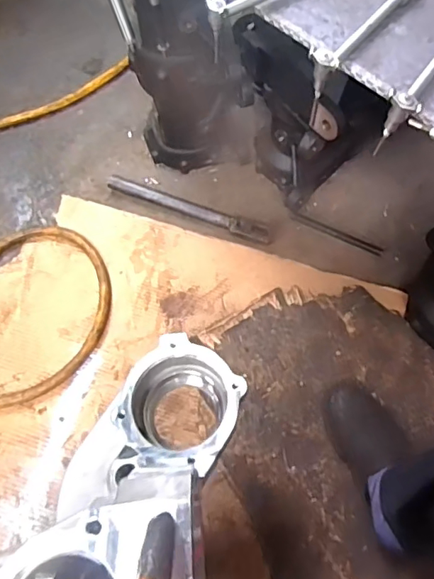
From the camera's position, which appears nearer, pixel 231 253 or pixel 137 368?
pixel 137 368

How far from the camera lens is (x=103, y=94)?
1092 millimetres

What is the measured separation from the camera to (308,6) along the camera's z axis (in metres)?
0.548

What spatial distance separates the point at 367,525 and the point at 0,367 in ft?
2.076

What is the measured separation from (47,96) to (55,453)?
0.731m

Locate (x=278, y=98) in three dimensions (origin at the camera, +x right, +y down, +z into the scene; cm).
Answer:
(10.4, -32.3, 83.3)

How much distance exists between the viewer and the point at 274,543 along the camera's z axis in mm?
767

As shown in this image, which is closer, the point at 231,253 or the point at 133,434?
the point at 133,434

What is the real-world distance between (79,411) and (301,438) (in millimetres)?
356

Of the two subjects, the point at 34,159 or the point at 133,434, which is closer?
the point at 133,434

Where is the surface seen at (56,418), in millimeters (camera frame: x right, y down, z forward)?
(-253, 203, 838)

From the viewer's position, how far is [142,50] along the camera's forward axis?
2.519 ft

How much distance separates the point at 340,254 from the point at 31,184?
0.620 m

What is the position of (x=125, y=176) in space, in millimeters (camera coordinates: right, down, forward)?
(-182, -226, 1004)

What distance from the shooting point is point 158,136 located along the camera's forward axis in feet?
3.189

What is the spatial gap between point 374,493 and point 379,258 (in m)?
0.413

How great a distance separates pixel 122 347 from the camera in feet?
2.886

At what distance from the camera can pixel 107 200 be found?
38.76 inches

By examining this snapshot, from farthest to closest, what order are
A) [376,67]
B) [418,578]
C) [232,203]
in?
[232,203] → [418,578] → [376,67]

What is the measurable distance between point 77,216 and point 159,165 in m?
0.194

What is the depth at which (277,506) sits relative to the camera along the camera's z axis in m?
0.783

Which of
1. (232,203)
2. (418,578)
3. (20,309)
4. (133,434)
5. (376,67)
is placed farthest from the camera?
(232,203)

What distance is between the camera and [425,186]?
97.3cm
